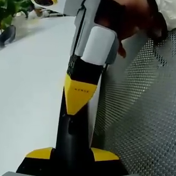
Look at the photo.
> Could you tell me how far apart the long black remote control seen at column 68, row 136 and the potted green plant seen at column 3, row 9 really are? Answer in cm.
62.4
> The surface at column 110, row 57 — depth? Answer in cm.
9.3
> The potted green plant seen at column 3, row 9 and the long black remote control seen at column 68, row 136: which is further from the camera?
potted green plant
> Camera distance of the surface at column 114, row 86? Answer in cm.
18.3
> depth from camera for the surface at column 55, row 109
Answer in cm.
16.5
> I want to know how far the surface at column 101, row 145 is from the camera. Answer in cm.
12.9
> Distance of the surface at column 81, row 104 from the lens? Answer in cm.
11.4
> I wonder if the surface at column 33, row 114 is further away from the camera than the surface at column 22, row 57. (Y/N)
N
